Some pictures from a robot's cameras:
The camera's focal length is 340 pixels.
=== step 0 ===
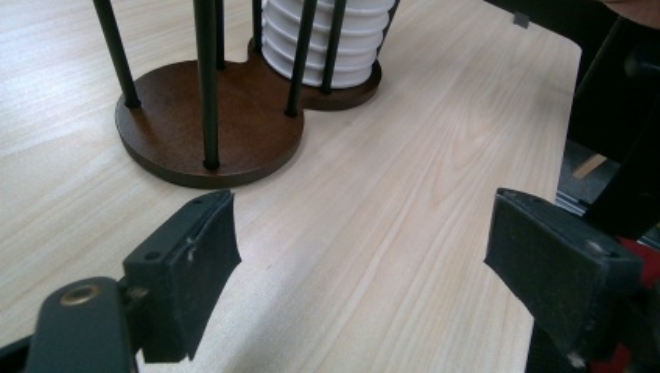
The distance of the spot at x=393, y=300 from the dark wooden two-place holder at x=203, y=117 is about 12.4 cm.
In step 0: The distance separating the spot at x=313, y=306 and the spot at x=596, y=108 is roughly 141.5 cm.
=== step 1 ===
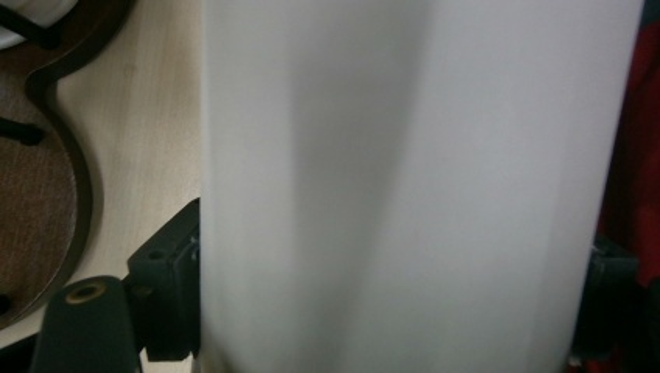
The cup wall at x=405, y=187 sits 4.9 cm from the camera.
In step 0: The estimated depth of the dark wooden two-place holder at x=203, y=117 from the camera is 14.8 cm.
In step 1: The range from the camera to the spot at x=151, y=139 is 14.5 cm.
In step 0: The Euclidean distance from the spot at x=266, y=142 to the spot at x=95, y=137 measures 9.4 cm.
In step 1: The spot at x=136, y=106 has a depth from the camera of 14.5 cm.
